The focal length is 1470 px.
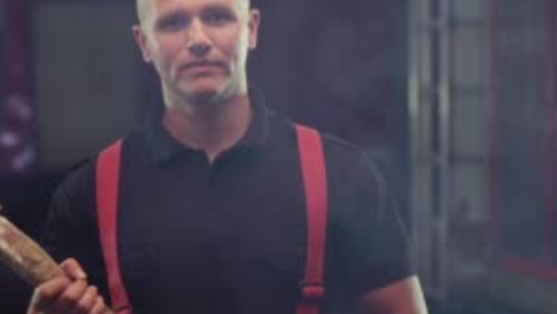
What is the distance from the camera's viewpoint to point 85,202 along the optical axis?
2.75m

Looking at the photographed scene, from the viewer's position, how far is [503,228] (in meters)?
13.2

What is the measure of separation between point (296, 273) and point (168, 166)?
31 cm

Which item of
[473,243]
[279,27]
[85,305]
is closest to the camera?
[85,305]

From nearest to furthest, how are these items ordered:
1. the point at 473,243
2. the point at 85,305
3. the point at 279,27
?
the point at 85,305 → the point at 473,243 → the point at 279,27

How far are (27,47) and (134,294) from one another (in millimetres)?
15756

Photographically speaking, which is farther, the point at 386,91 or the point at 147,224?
the point at 386,91

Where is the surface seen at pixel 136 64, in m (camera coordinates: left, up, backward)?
(1.66, 1.08, -17.28)

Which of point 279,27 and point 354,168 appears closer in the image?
point 354,168

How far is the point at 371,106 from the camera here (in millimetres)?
17522

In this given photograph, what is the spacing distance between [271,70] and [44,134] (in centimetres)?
282

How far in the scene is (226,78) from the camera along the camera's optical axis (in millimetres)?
2704

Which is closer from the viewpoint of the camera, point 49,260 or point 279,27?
point 49,260

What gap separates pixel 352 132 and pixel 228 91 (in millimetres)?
14653

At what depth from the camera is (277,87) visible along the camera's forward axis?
55.5 ft

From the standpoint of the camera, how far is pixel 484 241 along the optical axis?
43.4 feet

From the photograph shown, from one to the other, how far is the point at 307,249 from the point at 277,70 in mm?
14311

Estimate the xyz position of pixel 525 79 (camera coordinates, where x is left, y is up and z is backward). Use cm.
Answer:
(-209, 65, -1267)

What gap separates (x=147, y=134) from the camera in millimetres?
2775

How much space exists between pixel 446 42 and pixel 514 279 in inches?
84.8

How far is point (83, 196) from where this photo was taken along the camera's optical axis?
2.75 metres

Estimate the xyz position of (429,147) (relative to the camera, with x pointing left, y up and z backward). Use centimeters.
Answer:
(-133, 8, -1305)

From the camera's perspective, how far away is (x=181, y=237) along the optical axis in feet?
8.74
